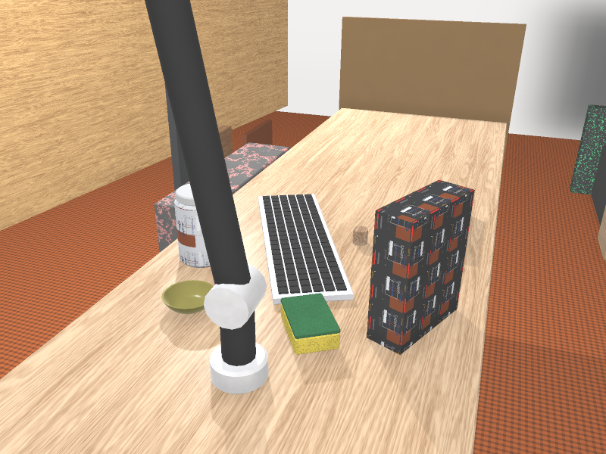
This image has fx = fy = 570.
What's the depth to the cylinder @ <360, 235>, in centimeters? 108.7cm
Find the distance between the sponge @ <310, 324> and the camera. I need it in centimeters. 80.0cm
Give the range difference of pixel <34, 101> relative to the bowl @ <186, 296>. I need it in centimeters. 229.2cm
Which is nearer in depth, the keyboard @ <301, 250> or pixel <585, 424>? the keyboard @ <301, 250>
